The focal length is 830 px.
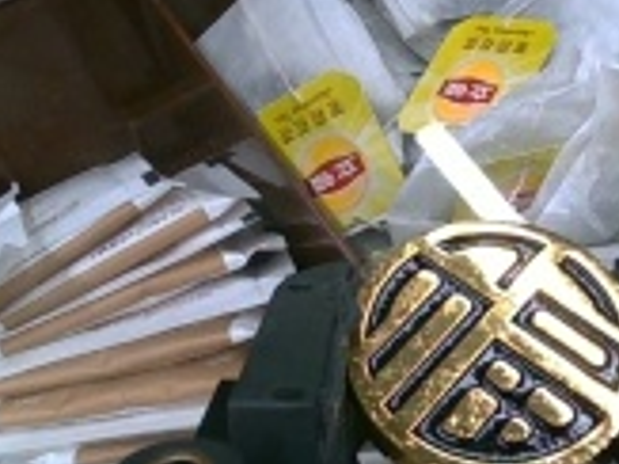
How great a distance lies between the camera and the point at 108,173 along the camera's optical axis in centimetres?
19.6

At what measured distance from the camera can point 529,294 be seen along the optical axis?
92mm

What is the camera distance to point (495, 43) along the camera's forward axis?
169 millimetres

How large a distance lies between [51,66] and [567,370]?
0.468 feet

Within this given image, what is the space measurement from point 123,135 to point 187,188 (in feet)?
0.11

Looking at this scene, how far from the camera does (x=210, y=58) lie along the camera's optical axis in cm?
19.6

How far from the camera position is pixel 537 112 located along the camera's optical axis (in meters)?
0.15

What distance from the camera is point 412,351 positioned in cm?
9.0

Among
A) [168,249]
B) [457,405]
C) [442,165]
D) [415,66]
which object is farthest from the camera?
[415,66]

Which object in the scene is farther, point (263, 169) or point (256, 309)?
point (263, 169)

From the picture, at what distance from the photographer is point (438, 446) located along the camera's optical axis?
0.272 ft

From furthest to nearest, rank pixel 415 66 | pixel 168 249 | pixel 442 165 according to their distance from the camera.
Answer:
pixel 415 66, pixel 168 249, pixel 442 165

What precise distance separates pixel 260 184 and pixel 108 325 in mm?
42

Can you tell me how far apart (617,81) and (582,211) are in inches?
0.98

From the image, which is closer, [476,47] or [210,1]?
[476,47]

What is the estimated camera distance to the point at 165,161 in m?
0.20

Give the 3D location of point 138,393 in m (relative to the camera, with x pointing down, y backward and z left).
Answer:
(0.027, -0.139, 0.028)

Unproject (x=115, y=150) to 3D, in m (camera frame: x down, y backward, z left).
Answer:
(-0.019, -0.207, 0.046)

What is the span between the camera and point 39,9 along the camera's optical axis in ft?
0.59

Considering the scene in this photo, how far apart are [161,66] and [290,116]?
0.04 metres

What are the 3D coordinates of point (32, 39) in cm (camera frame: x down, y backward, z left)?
(-4.0, -18.4, 5.7)

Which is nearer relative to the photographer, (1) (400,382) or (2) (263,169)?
(1) (400,382)

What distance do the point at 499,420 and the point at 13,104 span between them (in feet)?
0.48
